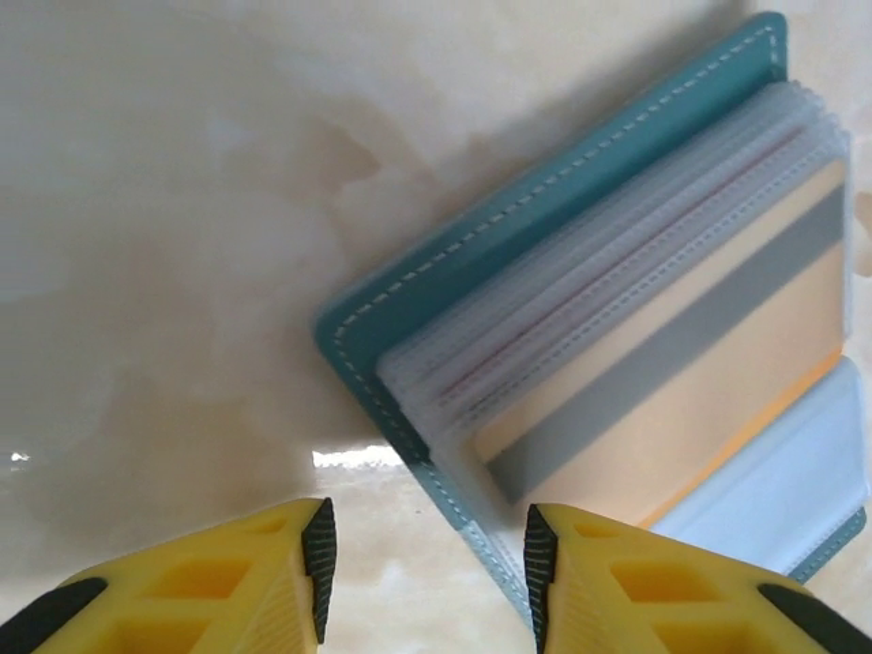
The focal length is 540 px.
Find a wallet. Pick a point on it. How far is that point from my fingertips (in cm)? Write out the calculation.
Where the fingertips would meet: at (431, 527), depth ≈ 9.4 cm
Wallet: at (613, 341), depth ≈ 9.0 cm
Ahead = object depth - fingertip depth = 9.0 - 9.4 = -0.4 cm
Right of the fingertips ≈ 3.1 cm
Down from the fingertips ≈ -3.3 cm
Straight-line distance = sqrt(ahead^2 + right^2 + down^2) = sqrt((-0.4)^2 + 3.1^2 + (-3.3)^2) = 4.5 cm
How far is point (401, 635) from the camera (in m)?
0.121
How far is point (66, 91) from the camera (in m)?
0.071
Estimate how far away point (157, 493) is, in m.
0.092
